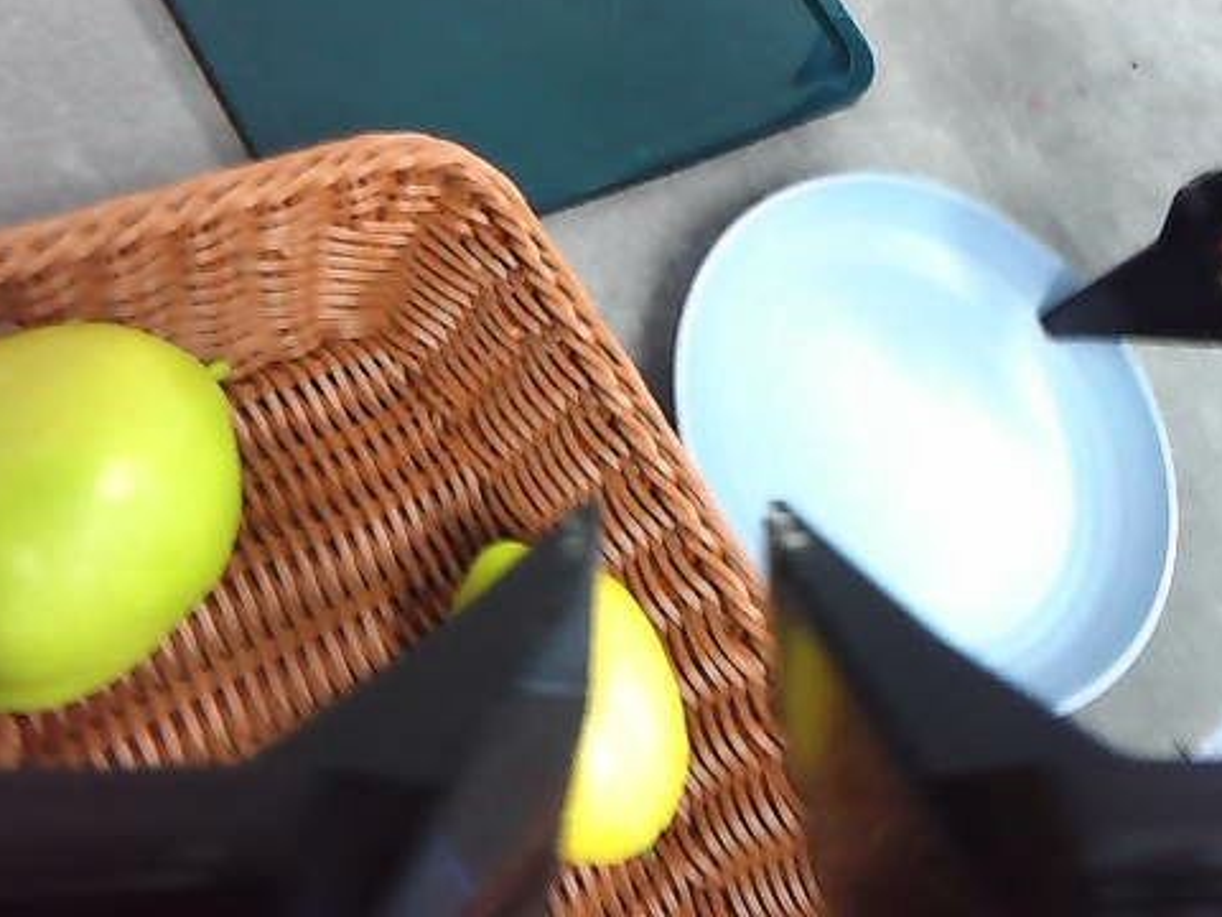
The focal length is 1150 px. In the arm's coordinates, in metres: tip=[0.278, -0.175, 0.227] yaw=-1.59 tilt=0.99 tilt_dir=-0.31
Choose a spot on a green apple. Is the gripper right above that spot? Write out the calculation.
Green apple: pixel (44, 510)
Spot straight below the gripper: (350, 857)
Gap right in the picture ~ -0.079 m
Gap up in the picture ~ 0.046 m
Picture right, in the arm's axes = (cos(yaw), sin(yaw)) = (cos(-1.59), sin(-1.59)) = (-0.019, -1.000)
Picture up, in the arm's axes = (-sin(yaw), cos(yaw)) = (1.000, -0.019)
Move = gap right * picture right + gap up * picture up = -0.079 * (-0.019, -1.000) + 0.046 * (1.000, -0.019) = (0.048, 0.078) m
Goal = tip + move = (0.278, -0.175) + (0.048, 0.078) = (0.326, -0.097) m
Distance to move = sqrt(0.048**2 + 0.078**2) = 0.092 m
Lined up (within 0.02 m)? 0.092 >= 0.02, so no
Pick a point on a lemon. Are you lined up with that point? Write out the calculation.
Lemon: pixel (627, 778)
Spot straight below the gripper: (350, 857)
Gap right in the picture ~ 0.050 m
Gap up in the picture ~ 0.011 m
Picture right, in the arm's axes = (cos(yaw), sin(yaw)) = (cos(-1.59), sin(-1.59)) = (-0.019, -1.000)
Picture up, in the arm's axes = (-sin(yaw), cos(yaw)) = (1.000, -0.019)
Move = gap right * picture right + gap up * picture up = 0.050 * (-0.019, -1.000) + 0.011 * (1.000, -0.019) = (0.010, -0.050) m
Goal = tip + move = (0.278, -0.175) + (0.010, -0.050) = (0.288, -0.225) m
Distance to move = sqrt(0.010**2 + (-0.050)**2) = 0.051 m
Lined up (within 0.02 m)? 0.051 >= 0.02, so no
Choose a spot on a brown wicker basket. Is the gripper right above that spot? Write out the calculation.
Brown wicker basket: pixel (436, 393)
Spot straight below the gripper: (350, 857)
Gap right in the picture ~ 0.004 m
Gap up in the picture ~ 0.123 m
Picture right, in the arm's axes = (cos(yaw), sin(yaw)) = (cos(-1.59), sin(-1.59)) = (-0.019, -1.000)
Picture up, in the arm's axes = (-sin(yaw), cos(yaw)) = (1.000, -0.019)
Move = gap right * picture right + gap up * picture up = 0.004 * (-0.019, -1.000) + 0.123 * (1.000, -0.019) = (0.123, -0.006) m
Goal = tip + move = (0.278, -0.175) + (0.123, -0.006) = (0.401, -0.181) m
Distance to move = sqrt(0.123**2 + (-0.006)**2) = 0.123 m
Lined up (within 0.02 m)? 0.123 >= 0.02, so no
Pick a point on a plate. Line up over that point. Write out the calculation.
Plate: pixel (871, 375)
Spot straight below the gripper: (350, 857)
Gap right in the picture ~ 0.167 m
Gap up in the picture ~ 0.171 m
Picture right, in the arm's axes = (cos(yaw), sin(yaw)) = (cos(-1.59), sin(-1.59)) = (-0.019, -1.000)
Picture up, in the arm's axes = (-sin(yaw), cos(yaw)) = (1.000, -0.019)
Move = gap right * picture right + gap up * picture up = 0.167 * (-0.019, -1.000) + 0.171 * (1.000, -0.019) = (0.168, -0.170) m
Goal = tip + move = (0.278, -0.175) + (0.168, -0.170) = (0.446, -0.345) m
Distance to move = sqrt(0.168**2 + (-0.170)**2) = 0.239 m
Lined up before moving (within 0.02 m)? 0.239 >= 0.02, so no
